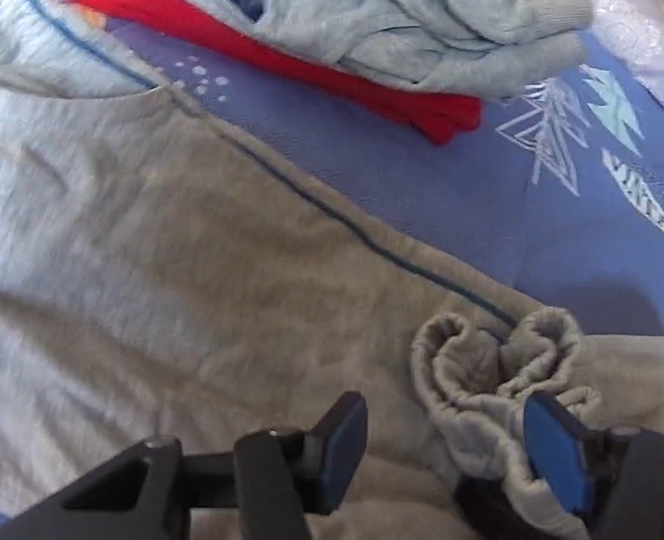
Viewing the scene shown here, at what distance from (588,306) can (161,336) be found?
26.6 centimetres

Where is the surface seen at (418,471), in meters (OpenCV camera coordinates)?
(0.031, 0.076, 0.203)

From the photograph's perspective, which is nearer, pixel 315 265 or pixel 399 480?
pixel 399 480

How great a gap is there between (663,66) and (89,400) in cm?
72.0

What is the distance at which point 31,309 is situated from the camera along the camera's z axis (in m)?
0.164

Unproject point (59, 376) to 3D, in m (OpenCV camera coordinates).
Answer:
(-0.087, 0.032, 0.160)

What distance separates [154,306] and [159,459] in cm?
10.2

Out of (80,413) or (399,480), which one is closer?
(80,413)

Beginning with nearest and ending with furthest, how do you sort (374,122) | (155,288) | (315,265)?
(155,288)
(315,265)
(374,122)

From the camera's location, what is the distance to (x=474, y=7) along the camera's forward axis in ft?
0.837

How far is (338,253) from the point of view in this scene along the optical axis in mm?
238

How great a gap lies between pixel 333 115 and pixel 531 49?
0.372ft

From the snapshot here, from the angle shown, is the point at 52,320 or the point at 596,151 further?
the point at 596,151

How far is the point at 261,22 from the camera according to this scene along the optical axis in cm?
25.1

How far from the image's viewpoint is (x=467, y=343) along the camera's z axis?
22.1cm

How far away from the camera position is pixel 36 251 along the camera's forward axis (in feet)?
0.554

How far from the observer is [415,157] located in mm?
316

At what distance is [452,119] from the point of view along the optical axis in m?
0.319

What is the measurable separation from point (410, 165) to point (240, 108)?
102 mm

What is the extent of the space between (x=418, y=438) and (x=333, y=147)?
0.152m

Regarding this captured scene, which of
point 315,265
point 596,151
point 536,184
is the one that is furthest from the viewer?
point 596,151

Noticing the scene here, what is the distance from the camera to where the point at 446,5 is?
0.840 ft

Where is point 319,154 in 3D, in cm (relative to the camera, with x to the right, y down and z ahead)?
(-0.7, -5.7, 27.8)
